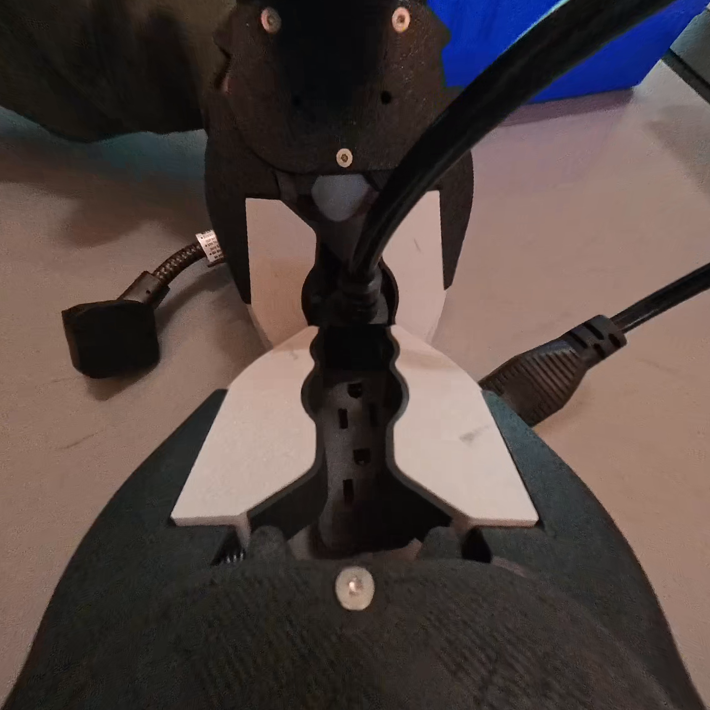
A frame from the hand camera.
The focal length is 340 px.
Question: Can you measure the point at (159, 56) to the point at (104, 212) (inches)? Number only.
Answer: 4.0

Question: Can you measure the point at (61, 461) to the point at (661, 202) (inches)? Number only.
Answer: 15.7

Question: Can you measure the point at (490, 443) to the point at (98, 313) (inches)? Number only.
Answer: 6.6

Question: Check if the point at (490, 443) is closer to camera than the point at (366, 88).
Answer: Yes

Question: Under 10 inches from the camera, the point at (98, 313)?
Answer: Yes

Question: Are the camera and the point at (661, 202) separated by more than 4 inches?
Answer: Yes

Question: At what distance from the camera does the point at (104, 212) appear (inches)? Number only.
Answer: 8.6

